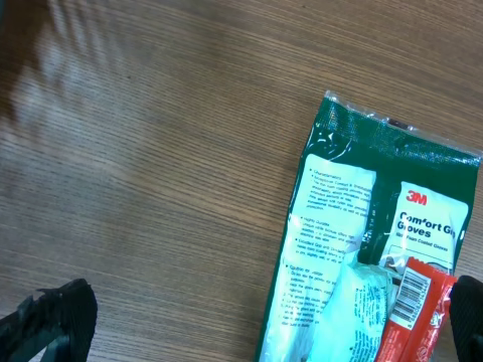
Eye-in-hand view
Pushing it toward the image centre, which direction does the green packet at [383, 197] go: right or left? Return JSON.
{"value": "left"}

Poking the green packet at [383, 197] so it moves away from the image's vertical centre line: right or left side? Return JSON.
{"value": "left"}

